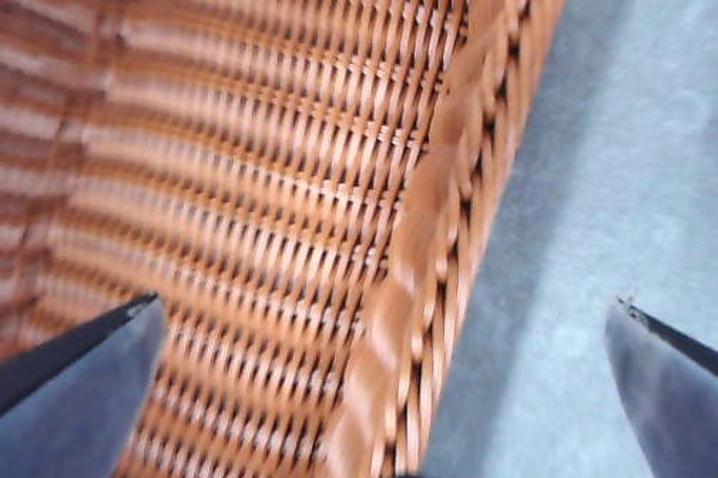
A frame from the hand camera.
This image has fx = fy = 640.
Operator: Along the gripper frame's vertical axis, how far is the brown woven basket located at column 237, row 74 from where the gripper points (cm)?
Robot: 2.6 up
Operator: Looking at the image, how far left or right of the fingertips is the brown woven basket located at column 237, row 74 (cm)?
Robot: 5.8 left
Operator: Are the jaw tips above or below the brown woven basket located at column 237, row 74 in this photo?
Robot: below
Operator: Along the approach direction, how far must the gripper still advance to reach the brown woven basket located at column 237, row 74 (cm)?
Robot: 11.6
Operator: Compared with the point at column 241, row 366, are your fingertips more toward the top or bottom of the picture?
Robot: top
